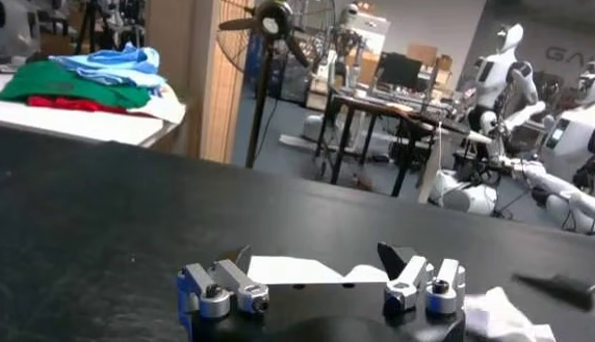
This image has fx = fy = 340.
Which is nearer in depth, the surface at (40, 224) or the surface at (427, 41)?
Answer:
surface at (40, 224)
Estimate depth: the surface at (358, 70). (Unit: metres)
Answer:
4.15
Estimate the distance from the camera to the surface at (572, 19). (Unit: metres)
Answer:
6.04
Distance of the surface at (158, 106) from the lens? (Unit: metres)
Answer:
0.83
Determine whether the surface at (549, 292) is positioned at a distance of less than 1 m from the camera.
Answer:
yes
Along the viewing direction, how far away is the surface at (232, 38)? (Unit: metres)
Answer:
1.53
